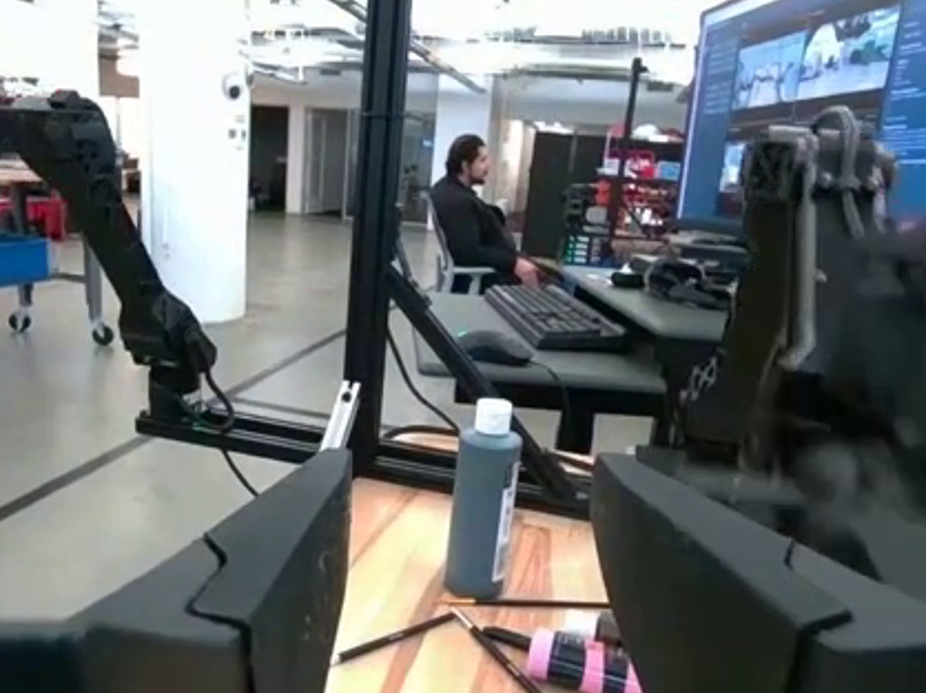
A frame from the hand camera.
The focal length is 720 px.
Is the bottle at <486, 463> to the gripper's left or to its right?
Right for the bottle at <486, 463>.
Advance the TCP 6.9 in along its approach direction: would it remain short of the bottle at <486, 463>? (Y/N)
Y
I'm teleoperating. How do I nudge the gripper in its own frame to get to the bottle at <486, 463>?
It's 2.0 in to the right, 8.5 in down and 15.4 in forward in the gripper's frame.
